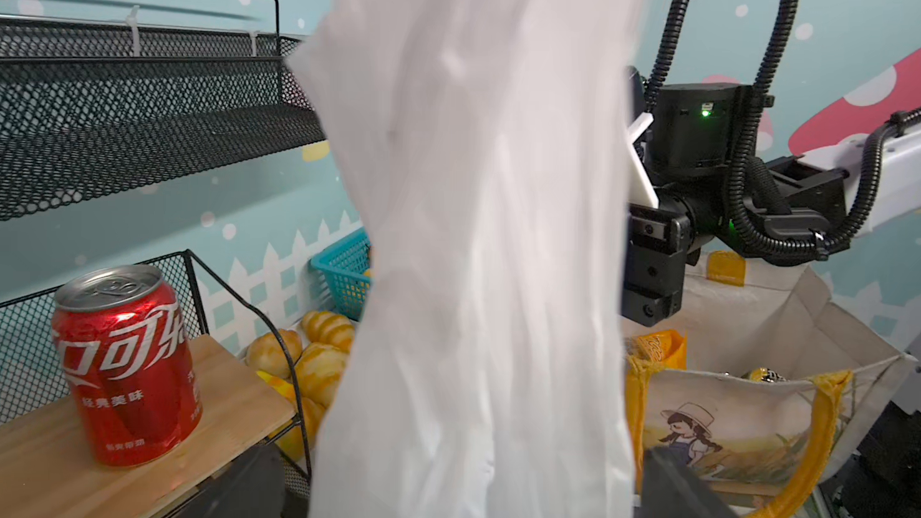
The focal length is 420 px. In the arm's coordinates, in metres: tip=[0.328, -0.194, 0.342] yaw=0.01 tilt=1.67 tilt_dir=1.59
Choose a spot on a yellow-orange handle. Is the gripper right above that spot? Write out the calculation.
Yellow-orange handle: at (830, 384)
Spot straight below the gripper: below the picture
Error right in the picture ≈ 0.305 m
Error up in the picture ≈ 0.198 m
Picture right, in the arm's axes = (cos(yaw), sin(yaw)) = (cos(0.01), sin(0.01)) = (1.000, 0.010)
Picture up, in the arm's axes = (-sin(yaw), cos(yaw)) = (-0.010, 1.000)
Move = error right × picture right + error up × picture up = 0.305 × (1.000, 0.010) + 0.198 × (-0.010, 1.000) = (0.303, 0.201) m
Target = tip + move = (0.328, -0.194) + (0.303, 0.201) = (0.631, 0.007) m
Distance to move = √(0.303² + 0.201²) = 0.364 m
Lined up (within 0.02 m)? 0.364 ≥ 0.02, so no
